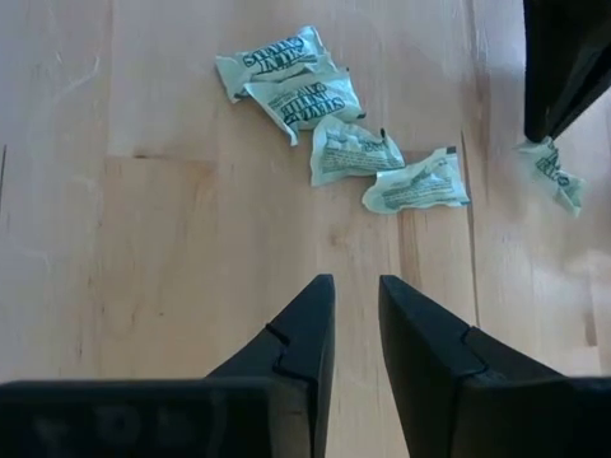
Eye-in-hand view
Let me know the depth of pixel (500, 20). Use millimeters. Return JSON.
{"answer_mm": 247}
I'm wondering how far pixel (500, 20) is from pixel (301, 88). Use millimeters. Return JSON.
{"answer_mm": 147}
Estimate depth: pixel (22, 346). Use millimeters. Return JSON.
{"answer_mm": 154}
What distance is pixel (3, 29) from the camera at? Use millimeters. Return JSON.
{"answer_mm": 166}
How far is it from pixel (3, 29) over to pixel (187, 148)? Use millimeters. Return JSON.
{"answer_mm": 81}
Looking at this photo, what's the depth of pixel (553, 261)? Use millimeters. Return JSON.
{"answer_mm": 234}
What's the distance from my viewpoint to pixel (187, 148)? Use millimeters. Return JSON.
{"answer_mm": 181}
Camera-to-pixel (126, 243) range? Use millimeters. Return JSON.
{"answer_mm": 169}
